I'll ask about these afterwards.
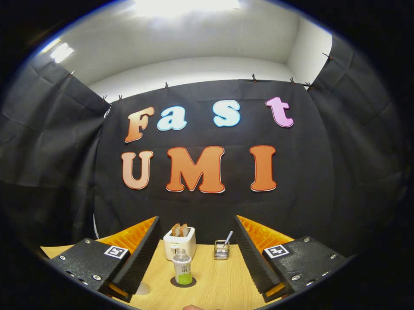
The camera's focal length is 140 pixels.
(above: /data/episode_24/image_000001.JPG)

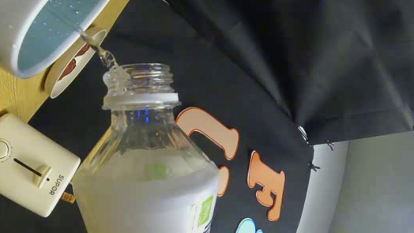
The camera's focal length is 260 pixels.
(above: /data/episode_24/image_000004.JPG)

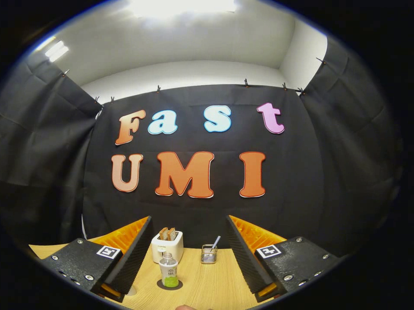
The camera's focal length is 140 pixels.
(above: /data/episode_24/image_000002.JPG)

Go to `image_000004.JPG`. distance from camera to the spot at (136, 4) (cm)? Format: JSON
{"estimate_cm": 92.8}

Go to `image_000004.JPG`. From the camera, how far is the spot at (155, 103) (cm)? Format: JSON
{"estimate_cm": 9.1}

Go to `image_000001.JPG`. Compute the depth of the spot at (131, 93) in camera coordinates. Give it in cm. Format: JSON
{"estimate_cm": 132.5}

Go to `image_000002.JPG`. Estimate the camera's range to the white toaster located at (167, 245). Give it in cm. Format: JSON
{"estimate_cm": 44.7}

